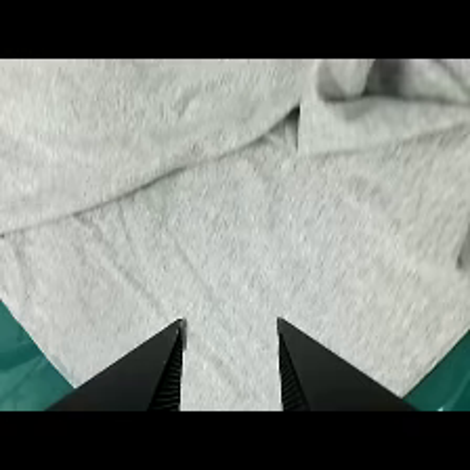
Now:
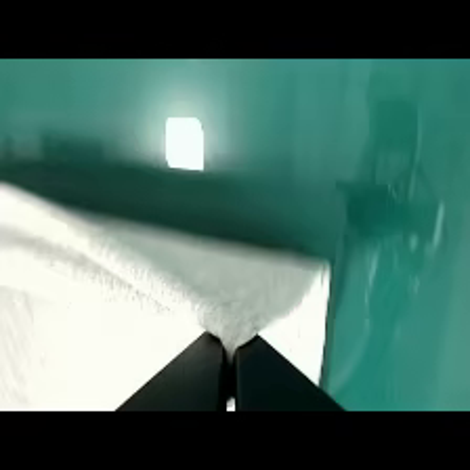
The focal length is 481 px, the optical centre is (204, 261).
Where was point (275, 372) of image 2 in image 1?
on the gripper
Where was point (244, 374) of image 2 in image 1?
on the gripper
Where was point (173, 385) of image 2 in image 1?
on the gripper
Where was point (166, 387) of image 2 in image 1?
on the gripper
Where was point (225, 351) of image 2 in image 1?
on the gripper
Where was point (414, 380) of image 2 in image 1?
out of view
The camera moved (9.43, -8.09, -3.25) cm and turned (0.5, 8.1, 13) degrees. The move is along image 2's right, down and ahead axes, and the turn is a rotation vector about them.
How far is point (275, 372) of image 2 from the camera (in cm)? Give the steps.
Same point in image 1: it moves with the camera, so can't triangulate
Depth by eye ≈ 12.0 cm
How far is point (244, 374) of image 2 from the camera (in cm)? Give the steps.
Same point in image 1: it moves with the camera, so can't triangulate
Depth by eye ≈ 12.2 cm
